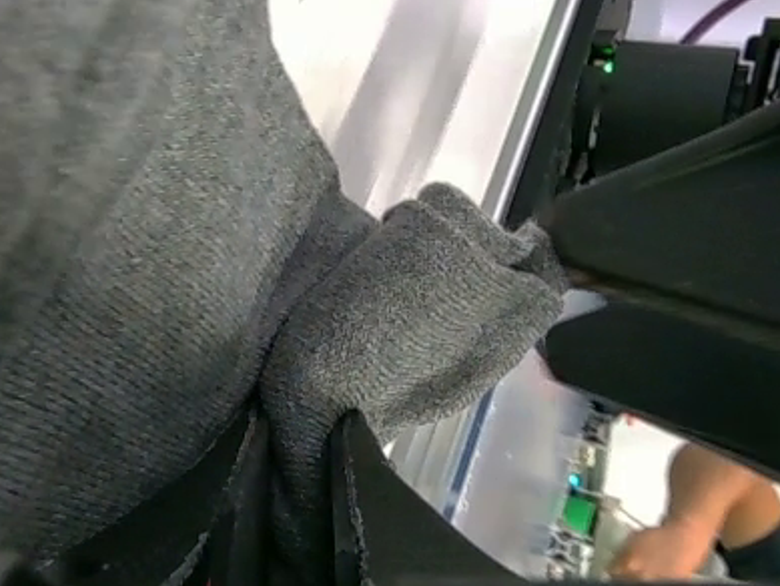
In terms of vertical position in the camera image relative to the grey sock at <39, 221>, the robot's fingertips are further down.
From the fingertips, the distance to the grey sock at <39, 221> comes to 3.1 inches.
